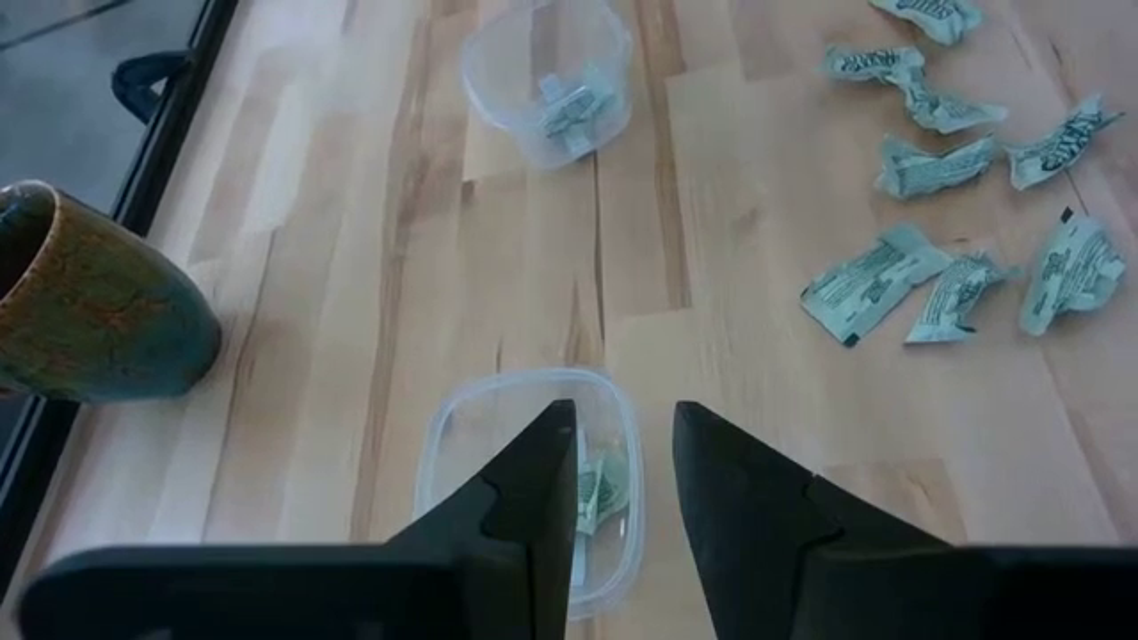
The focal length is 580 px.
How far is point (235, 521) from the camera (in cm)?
29.7
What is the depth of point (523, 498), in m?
0.068
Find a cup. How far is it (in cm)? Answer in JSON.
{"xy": [109, 322], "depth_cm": 28.2}
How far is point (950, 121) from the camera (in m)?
0.260
